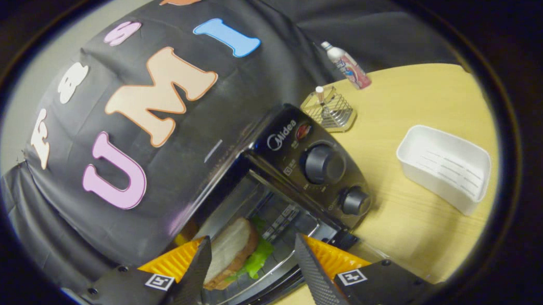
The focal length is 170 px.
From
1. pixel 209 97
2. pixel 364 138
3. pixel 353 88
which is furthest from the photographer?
pixel 209 97

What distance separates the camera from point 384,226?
0.517ft

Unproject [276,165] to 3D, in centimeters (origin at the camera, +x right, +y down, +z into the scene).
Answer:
(0.4, 1.1, 12.4)

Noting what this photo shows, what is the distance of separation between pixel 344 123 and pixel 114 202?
0.858 m

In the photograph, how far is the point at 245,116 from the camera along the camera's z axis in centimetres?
64.5

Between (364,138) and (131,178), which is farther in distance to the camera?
(131,178)

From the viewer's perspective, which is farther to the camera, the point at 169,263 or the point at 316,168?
the point at 316,168

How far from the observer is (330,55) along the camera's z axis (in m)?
0.368

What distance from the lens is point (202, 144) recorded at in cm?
58.9

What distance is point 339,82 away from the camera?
0.584m

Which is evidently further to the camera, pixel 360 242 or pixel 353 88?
pixel 353 88

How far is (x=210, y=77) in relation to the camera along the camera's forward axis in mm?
568

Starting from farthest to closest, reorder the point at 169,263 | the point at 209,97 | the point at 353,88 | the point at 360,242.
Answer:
the point at 209,97
the point at 353,88
the point at 360,242
the point at 169,263

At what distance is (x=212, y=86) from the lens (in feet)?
1.892

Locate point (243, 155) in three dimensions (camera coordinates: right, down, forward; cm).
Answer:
(-1.9, 0.2, 11.7)

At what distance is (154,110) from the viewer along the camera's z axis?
1.624 ft

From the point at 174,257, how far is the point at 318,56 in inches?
40.39

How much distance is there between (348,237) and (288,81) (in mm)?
724

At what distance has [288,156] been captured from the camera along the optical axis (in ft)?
0.424

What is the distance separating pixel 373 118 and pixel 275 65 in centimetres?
54.3

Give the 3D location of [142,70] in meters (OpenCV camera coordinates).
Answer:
(-0.477, -0.395, 0.446)

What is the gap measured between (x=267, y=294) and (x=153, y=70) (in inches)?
31.48

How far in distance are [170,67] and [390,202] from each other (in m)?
0.770
